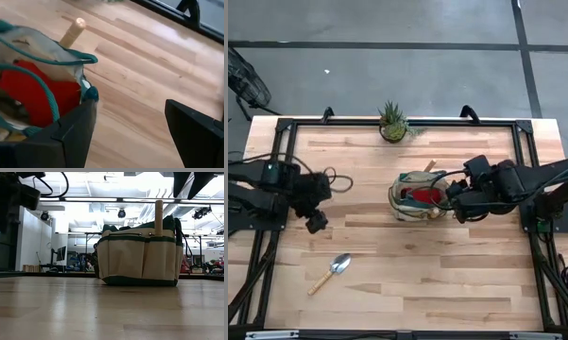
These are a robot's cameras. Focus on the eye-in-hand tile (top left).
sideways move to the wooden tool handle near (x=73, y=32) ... Left: 7.0 centimeters.
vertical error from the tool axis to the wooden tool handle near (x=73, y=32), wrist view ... Up: 3.5 centimeters.
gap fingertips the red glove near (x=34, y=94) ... 21.0 centimeters.
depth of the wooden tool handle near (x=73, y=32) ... 21.6 centimeters.
